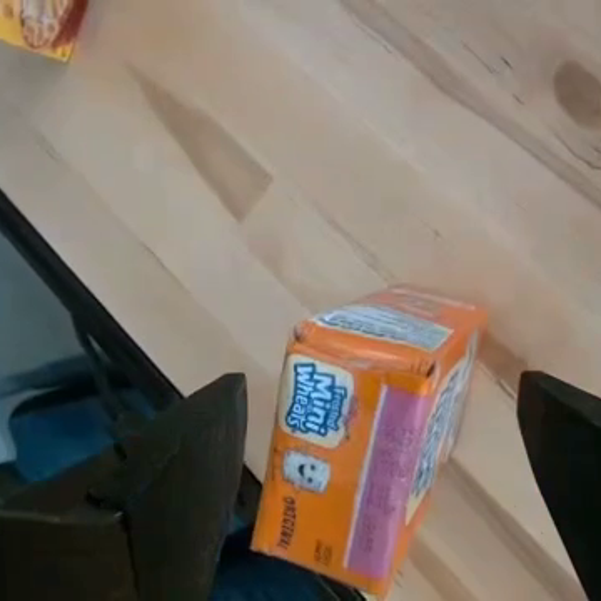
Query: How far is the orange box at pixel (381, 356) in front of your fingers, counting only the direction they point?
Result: About 31 mm
